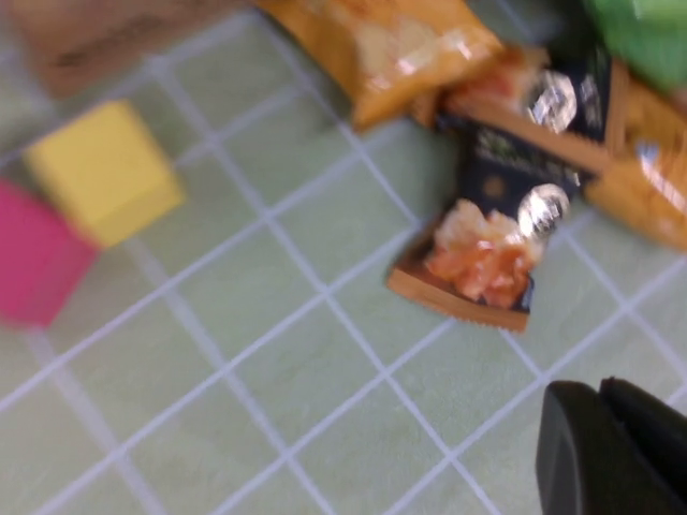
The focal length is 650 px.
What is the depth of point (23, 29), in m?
0.218
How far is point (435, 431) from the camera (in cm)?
26.1
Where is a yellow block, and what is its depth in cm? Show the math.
Pixel: (101, 166)
Edges: (71, 123), (142, 229)
Size in pixels = √((142 − 71)² + (229 − 123)²) = 128 px
Real size ≈ 4.9 cm
Depth = focal length × real size / size in pixels = 650 × 4.9 / 128 = 24.9 cm
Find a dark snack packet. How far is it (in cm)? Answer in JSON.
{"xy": [559, 102], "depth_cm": 26.7}
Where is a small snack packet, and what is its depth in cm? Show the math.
Pixel: (466, 268)
Edges: (451, 315), (528, 143)
Size in pixels = √((528 − 451)² + (315 − 143)²) = 188 px
Real size ≈ 7.6 cm
Depth = focal length × real size / size in pixels = 650 × 7.6 / 188 = 26.3 cm
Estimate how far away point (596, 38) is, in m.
0.287
